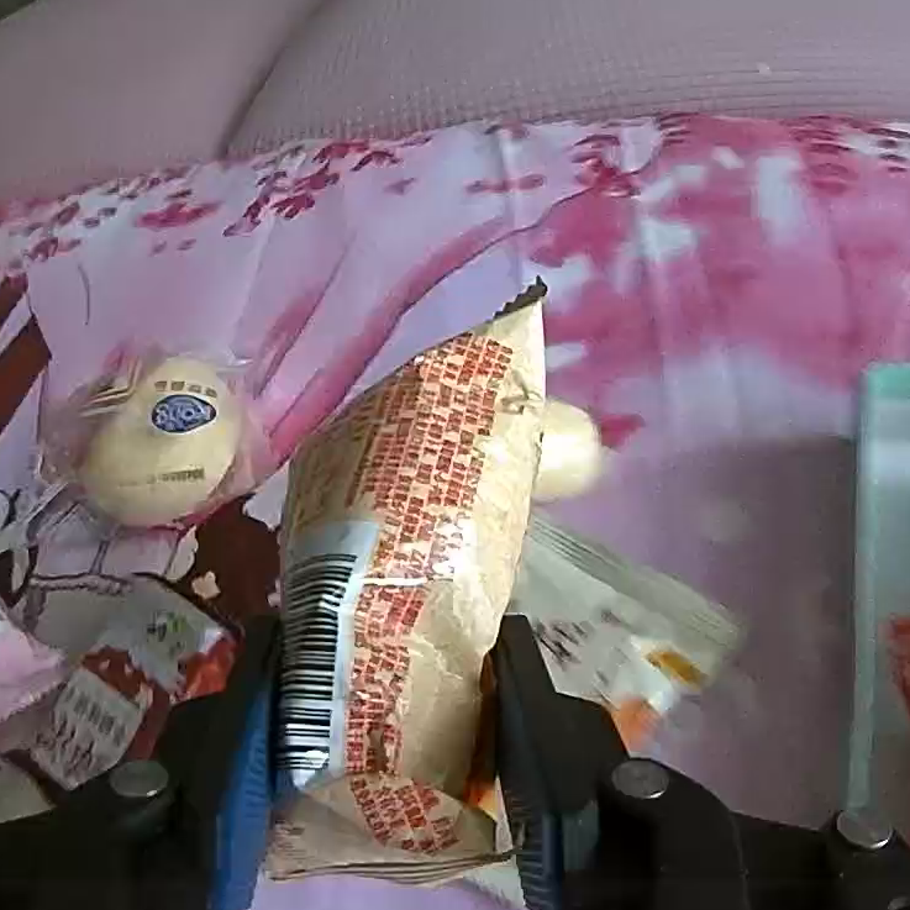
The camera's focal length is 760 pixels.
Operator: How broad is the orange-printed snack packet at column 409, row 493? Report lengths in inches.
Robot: 1.3 inches.
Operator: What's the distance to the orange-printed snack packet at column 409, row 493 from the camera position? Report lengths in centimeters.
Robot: 11.0 centimeters.
